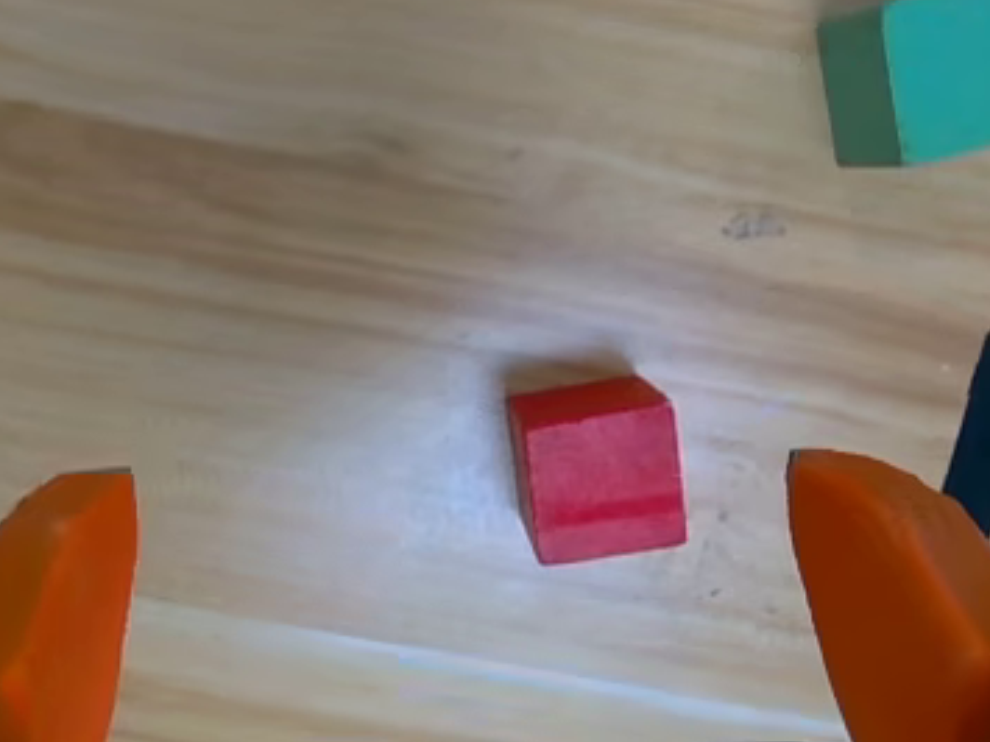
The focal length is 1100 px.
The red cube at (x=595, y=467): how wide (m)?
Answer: Just about 0.04 metres.
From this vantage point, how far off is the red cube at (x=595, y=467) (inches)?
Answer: Approximately 11 inches.
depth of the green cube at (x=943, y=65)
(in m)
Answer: 0.27 metres.
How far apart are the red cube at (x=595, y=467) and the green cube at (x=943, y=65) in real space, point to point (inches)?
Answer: 5 inches or so.
